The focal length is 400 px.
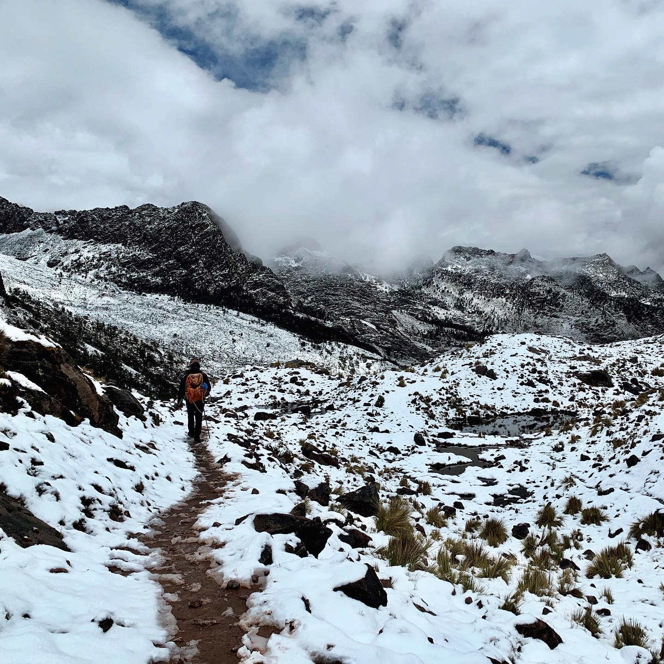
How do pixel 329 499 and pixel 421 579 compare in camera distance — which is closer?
pixel 421 579

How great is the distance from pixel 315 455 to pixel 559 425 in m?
14.0

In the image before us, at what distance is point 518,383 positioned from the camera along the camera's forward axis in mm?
25891

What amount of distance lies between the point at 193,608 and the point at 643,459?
1078 centimetres

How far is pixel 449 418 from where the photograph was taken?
22.5m

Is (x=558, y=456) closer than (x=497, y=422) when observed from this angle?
Yes

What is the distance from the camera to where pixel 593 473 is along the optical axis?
36.4ft

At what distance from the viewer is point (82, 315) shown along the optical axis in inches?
2445

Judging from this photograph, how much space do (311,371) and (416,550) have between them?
94.8ft

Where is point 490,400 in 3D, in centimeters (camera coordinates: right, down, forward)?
(968, 417, 2458)

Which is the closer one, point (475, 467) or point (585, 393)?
point (475, 467)

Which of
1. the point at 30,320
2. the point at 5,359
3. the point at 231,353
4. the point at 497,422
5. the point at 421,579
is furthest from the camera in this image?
the point at 231,353

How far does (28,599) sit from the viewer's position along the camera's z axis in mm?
3203

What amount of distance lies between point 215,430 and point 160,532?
10.1 metres

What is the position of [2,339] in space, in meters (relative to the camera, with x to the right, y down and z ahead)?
(-7.10, 0.16, 8.69)

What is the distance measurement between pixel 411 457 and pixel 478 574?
1099cm

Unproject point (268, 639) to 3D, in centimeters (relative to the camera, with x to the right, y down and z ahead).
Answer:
(-57, 275, 360)

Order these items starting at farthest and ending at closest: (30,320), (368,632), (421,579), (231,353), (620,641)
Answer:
1. (231,353)
2. (30,320)
3. (421,579)
4. (620,641)
5. (368,632)

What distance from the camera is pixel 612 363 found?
30406 mm

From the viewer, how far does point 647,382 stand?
27484mm

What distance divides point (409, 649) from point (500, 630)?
146 centimetres

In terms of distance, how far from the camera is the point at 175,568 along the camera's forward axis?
5195 millimetres

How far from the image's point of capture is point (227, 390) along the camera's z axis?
32031mm
